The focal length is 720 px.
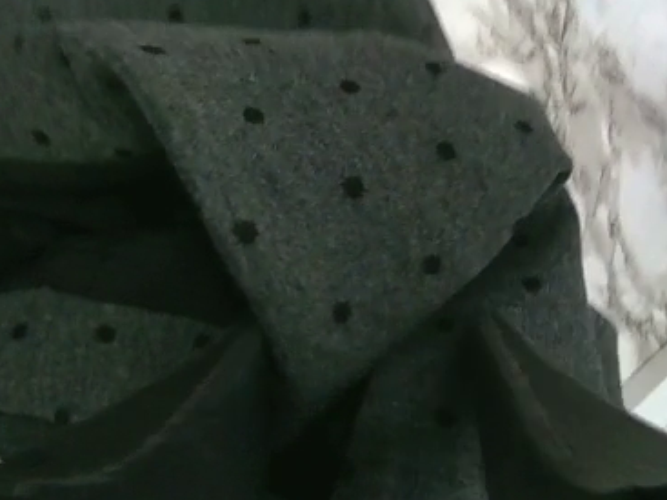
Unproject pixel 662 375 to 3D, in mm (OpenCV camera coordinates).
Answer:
(195, 75, 408)

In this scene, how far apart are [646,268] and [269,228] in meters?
0.338

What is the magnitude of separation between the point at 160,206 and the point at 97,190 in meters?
0.016

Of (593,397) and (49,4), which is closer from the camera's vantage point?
(593,397)

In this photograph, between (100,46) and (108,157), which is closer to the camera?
(100,46)

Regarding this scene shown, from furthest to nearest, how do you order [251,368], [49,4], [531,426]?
[49,4] > [251,368] > [531,426]

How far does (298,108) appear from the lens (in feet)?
0.471

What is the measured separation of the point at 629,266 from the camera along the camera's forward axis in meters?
0.402

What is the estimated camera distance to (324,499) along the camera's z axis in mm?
138

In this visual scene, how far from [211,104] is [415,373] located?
0.213 ft

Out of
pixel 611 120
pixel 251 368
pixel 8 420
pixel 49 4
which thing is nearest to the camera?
pixel 251 368

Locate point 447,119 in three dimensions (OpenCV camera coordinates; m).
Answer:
(0.024, -0.027, 0.147)

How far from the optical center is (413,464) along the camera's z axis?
136 millimetres

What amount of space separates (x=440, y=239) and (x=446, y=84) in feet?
0.117

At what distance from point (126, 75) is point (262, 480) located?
8.2 cm

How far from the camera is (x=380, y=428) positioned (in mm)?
134

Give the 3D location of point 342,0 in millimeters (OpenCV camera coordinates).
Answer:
(3, -78, 221)

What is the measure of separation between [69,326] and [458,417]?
92 millimetres

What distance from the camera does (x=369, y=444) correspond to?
13.3 cm

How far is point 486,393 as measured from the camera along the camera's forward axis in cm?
12.3

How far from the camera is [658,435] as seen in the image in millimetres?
78

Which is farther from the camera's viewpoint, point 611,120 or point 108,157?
point 611,120

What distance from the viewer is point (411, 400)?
136 mm
